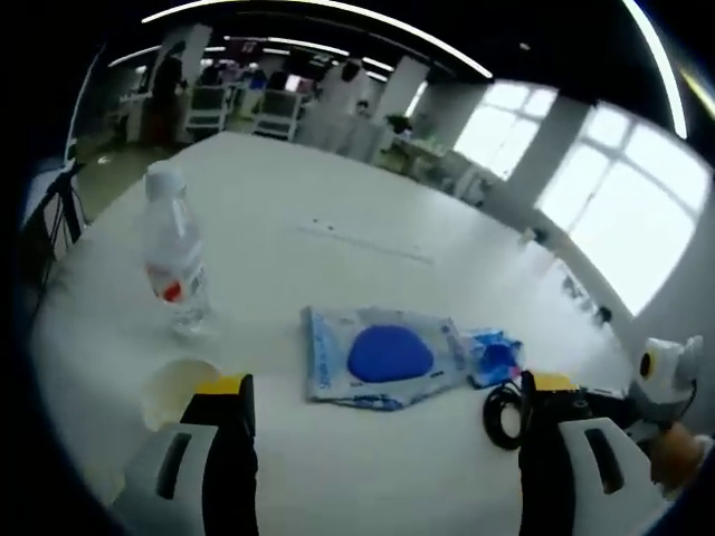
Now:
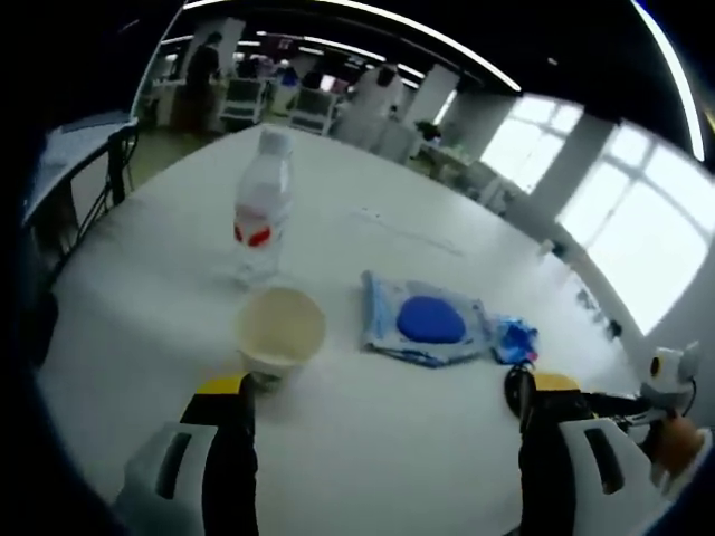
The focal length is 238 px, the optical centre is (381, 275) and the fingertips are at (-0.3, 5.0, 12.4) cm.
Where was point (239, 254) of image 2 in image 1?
[165, 306]
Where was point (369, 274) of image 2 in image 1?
[309, 310]
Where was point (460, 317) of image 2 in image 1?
[426, 346]
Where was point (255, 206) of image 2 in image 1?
[158, 262]
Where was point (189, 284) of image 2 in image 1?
[132, 338]
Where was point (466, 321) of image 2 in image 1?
[433, 349]
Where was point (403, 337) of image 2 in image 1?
[356, 380]
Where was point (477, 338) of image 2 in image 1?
[448, 369]
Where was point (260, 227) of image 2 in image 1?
[169, 282]
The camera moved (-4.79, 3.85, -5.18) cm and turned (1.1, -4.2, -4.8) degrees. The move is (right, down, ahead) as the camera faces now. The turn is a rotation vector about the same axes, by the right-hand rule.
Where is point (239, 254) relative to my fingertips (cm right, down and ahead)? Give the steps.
Same point in image 1: (165, 306)
Lens distortion: too large to triangulate
Depth ≈ 21.8 cm
Right of the camera ≈ -15.0 cm
Down from the camera ≈ -2.2 cm
From the fingertips = (right, down, depth) − fingertips = (-15.0, -2.2, 21.8) − (-0.3, 5.0, 12.4) = (-14.7, -7.2, 9.4) cm
Is that point where the fingertips would close? no
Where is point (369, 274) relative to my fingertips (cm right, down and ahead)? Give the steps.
Same point in image 1: (309, 310)
Lens distortion: small
With the camera's turn undone = (309, 310) rotated by (-1.1, 4.2, 4.8) degrees = (325, 309)
Parallax in x = 325 − 369 = -44 px
Pixels from centre = 325 − 381 = -56 px
Depth = (focal length × move right − pixels from centre × move ahead) / parallax = (238 × (-4.79) − (-56) × (-5.18)) / (-44) = (-1140.02 − 290.08) / (-44) = -1430.1 / (-44) = 32.5 cm
Right of the camera = (x − centre x) × depth / focal length = (369 − 381) × 32.5 / 238 = -1.6 cm
Down from the camera = (y − centre y) × depth / focal length = (274 − 275) × 32.5 / 238 = -0.1 cm
From the fingertips = (right, down, depth) − fingertips = (-1.6, -0.1, 32.5) − (-0.3, 5.0, 12.4) = (-1.3, -5.1, 20.1) cm
Is that point where the fingertips would close? no
